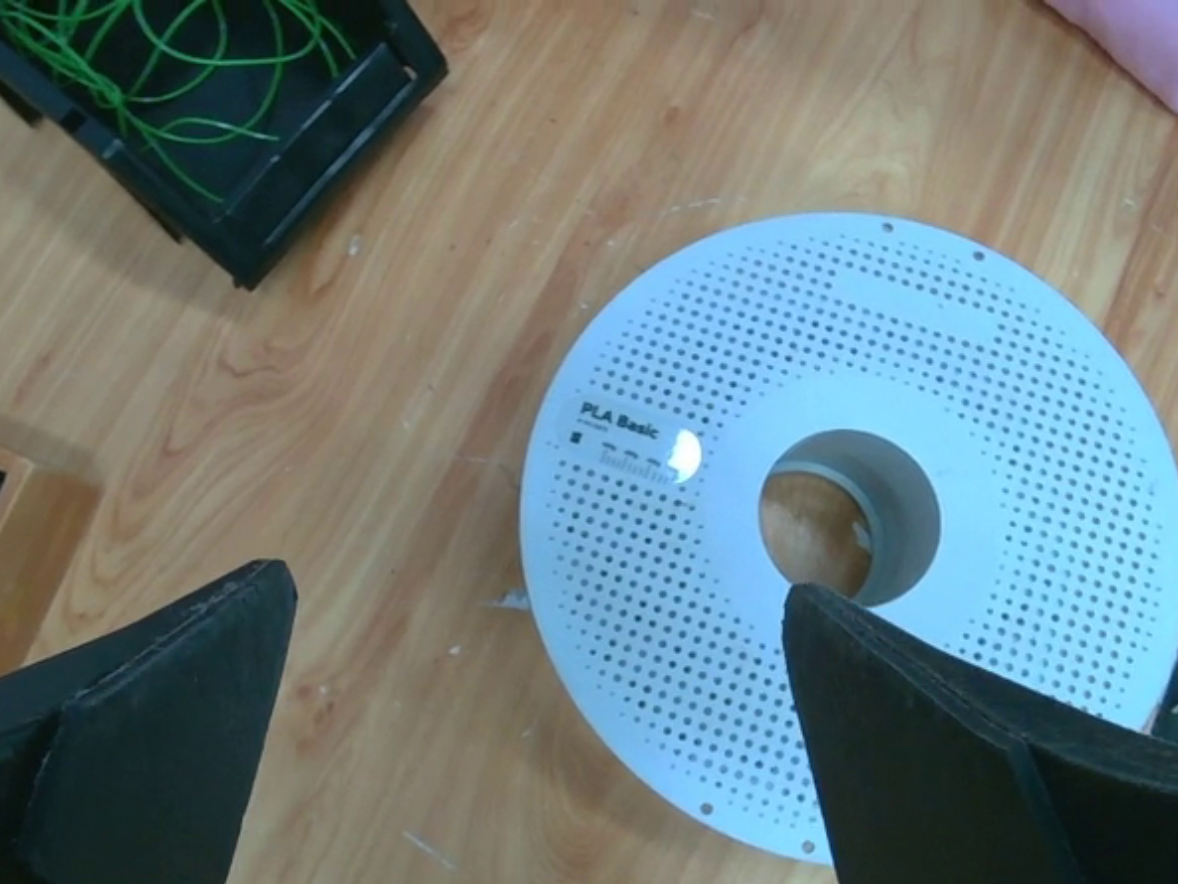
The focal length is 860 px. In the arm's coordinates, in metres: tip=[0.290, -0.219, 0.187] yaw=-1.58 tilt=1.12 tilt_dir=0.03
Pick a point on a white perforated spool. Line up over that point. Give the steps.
White perforated spool: pixel (837, 322)
Where the gripper would land: (565, 635)
Gap right in the image ≈ 0.085 m
Gap up in the image ≈ 0.098 m
Image right, in the arm's axes = (cos(yaw), sin(yaw)) = (cos(-1.58), sin(-1.58)) = (-0.009, -1.000)
Image up, in the arm's axes = (-sin(yaw), cos(yaw)) = (1.000, -0.009)
Move = gap right × image right + gap up × image up = 0.085 × (-0.009, -1.000) + 0.098 × (1.000, -0.009) = (0.097, -0.086) m
Goal = tip + move = (0.290, -0.219) + (0.097, -0.086) = (0.387, -0.305) m
Distance to move = √(0.097² + (-0.086)²) = 0.130 m
Lined up to begin with (within 0.02 m)? 0.130 ≥ 0.02, so no
